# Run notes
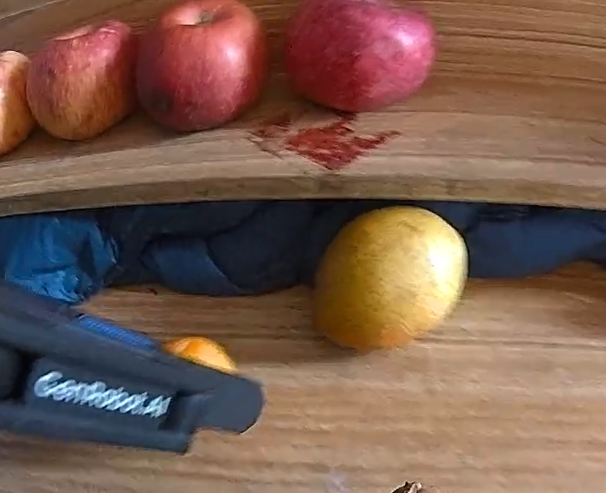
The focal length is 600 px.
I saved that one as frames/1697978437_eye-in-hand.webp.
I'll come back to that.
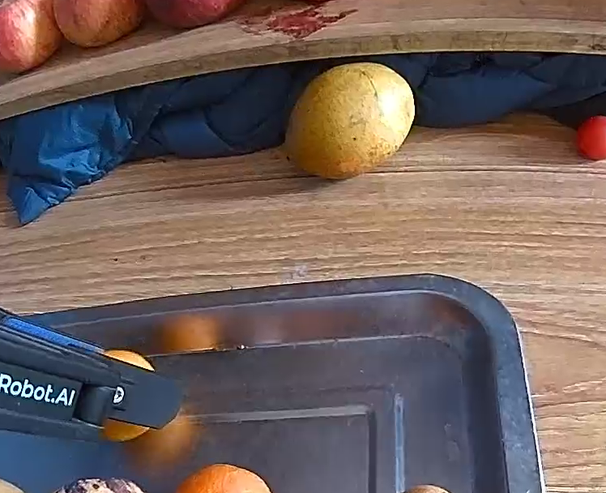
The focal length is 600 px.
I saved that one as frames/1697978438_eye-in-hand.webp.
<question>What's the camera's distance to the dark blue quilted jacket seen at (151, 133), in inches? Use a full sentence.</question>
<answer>The dark blue quilted jacket seen at (151, 133) sits 14.3 inches from the camera.</answer>
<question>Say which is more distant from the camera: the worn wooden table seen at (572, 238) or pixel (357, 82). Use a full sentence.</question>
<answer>As for the worn wooden table seen at (572, 238) and pixel (357, 82), the farther away is pixel (357, 82).</answer>
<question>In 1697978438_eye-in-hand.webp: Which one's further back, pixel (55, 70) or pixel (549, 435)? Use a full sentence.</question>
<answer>Of the two, pixel (55, 70) and pixel (549, 435), the farther is pixel (55, 70).</answer>
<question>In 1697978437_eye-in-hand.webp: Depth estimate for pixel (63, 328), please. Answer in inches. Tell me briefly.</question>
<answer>The image puts pixel (63, 328) at a depth of 3.9 inches.</answer>
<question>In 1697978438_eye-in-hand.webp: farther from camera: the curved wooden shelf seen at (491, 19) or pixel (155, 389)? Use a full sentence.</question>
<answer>Of the curved wooden shelf seen at (491, 19) and pixel (155, 389), the one with the larger depth is the curved wooden shelf seen at (491, 19).</answer>
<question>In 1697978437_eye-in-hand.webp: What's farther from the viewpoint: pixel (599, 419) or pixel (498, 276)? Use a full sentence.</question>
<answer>Of pixel (599, 419) and pixel (498, 276), the one sitting further away is pixel (498, 276).</answer>
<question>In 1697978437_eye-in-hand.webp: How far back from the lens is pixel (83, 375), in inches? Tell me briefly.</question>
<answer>Measured from the camera, pixel (83, 375) is 4.0 inches away.</answer>
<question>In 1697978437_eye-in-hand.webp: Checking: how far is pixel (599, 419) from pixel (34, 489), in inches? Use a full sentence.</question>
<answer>The segment joining pixel (599, 419) and pixel (34, 489) has a length of 9.3 inches.</answer>
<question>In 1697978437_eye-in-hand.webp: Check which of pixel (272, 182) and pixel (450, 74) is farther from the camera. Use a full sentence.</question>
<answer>Depth comparison of pixel (272, 182) and pixel (450, 74): the farther is pixel (450, 74).</answer>
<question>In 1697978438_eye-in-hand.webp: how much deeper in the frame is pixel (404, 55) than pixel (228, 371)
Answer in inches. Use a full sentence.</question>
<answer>Relative to the camera, pixel (404, 55) is deeper than pixel (228, 371) by 3.0 inches.</answer>
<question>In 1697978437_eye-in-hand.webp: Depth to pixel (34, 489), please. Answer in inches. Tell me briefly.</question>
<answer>The depth of pixel (34, 489) is 8.8 inches.</answer>
